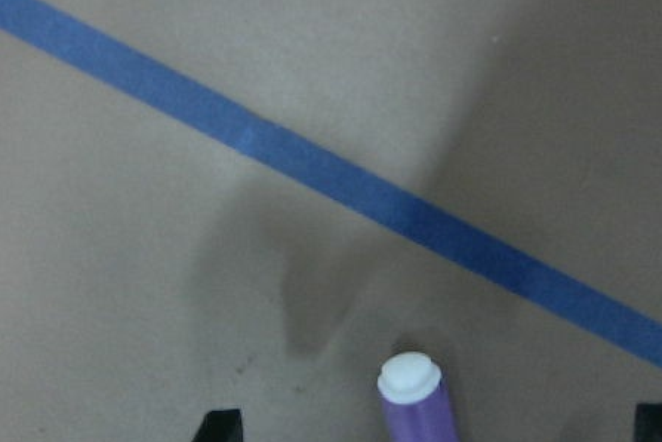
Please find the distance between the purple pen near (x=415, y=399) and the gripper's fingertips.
Close to 0.009 m.

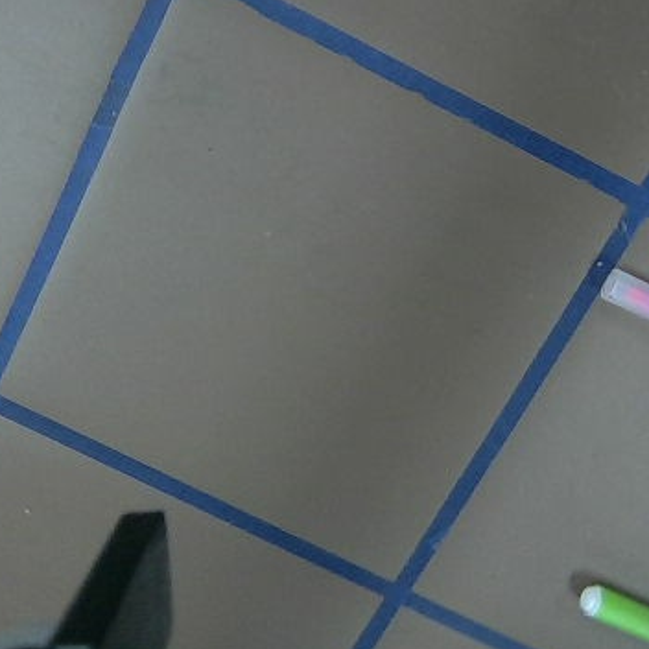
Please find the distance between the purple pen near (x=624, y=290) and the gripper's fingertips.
Close to 0.266 m.

